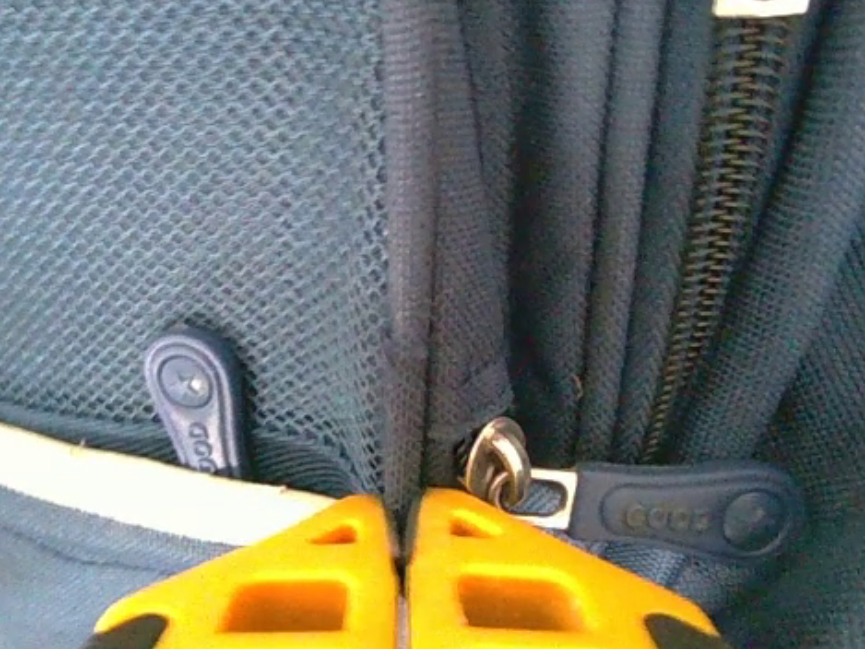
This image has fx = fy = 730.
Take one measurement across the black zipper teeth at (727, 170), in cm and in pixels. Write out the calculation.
True span ~ 4.7 cm
Edges: (689, 385), (755, 21)
Apparent span = sqrt((755 - 689)**2 + (385 - 21)**2) = 370 px
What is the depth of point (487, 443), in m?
0.091
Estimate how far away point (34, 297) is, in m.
0.099
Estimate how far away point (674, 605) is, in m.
0.065
